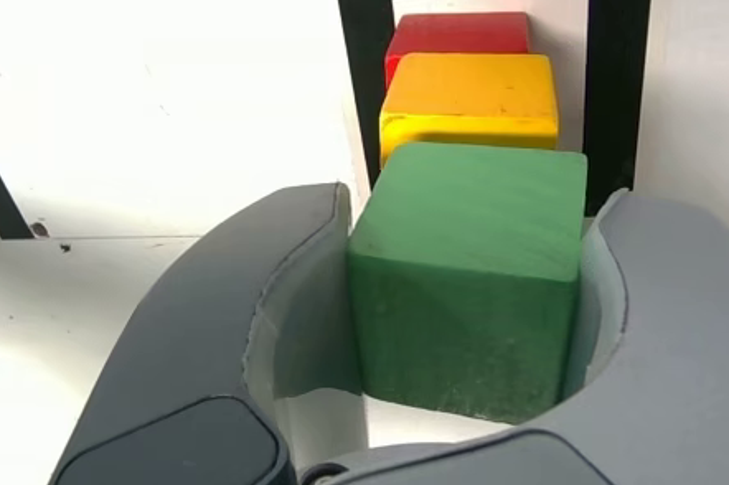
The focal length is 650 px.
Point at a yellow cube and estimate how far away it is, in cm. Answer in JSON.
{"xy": [465, 99], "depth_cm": 15.3}
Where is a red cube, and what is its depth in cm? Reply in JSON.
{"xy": [432, 33], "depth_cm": 19.3}
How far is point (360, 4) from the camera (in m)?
0.213
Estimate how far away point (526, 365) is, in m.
0.110
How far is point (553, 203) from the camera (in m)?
0.115
